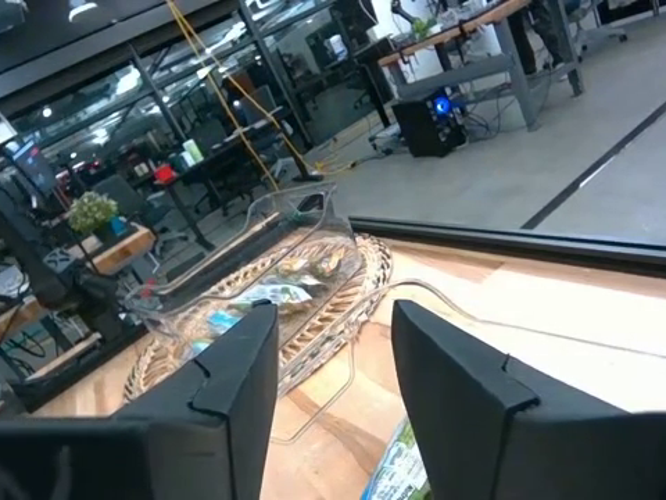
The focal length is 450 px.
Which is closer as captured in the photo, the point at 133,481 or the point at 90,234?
the point at 133,481

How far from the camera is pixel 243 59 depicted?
477.1cm

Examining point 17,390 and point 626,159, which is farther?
point 626,159

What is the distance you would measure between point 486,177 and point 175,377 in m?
3.15

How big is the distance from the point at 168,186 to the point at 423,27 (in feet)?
8.95

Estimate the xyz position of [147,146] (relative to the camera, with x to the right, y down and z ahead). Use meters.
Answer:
(-1.915, -1.066, 4.528)

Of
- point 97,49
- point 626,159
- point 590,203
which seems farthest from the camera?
point 97,49

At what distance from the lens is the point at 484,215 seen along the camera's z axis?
2520 mm

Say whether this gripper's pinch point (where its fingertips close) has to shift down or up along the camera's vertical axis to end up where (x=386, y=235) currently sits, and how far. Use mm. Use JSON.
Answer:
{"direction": "up", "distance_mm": 37}

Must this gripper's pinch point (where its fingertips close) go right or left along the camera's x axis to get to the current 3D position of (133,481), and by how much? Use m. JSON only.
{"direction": "left", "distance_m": 0.019}

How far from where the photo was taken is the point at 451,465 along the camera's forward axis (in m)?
0.08

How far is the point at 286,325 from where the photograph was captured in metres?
0.51

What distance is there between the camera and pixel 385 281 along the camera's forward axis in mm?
511

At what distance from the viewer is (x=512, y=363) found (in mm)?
76

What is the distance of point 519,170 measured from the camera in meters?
2.85

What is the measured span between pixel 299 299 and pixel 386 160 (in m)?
4.16

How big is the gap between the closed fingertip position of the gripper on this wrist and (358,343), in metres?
0.33

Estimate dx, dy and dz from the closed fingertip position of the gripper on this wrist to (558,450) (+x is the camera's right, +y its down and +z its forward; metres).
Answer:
(0.022, 0.005, -0.058)

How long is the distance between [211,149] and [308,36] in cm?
167.7

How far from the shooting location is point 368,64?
13.636ft

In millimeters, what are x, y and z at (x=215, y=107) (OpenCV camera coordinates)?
(-1258, -1518, 4739)

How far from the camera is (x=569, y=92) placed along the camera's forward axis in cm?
370.1

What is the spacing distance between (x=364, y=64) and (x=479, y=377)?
4.53 metres

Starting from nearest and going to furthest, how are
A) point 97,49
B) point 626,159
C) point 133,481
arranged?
point 133,481, point 626,159, point 97,49

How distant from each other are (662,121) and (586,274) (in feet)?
9.19

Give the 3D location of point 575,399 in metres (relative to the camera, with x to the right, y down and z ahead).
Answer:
(0.033, 0.021, 0.064)

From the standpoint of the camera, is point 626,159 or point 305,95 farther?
point 305,95
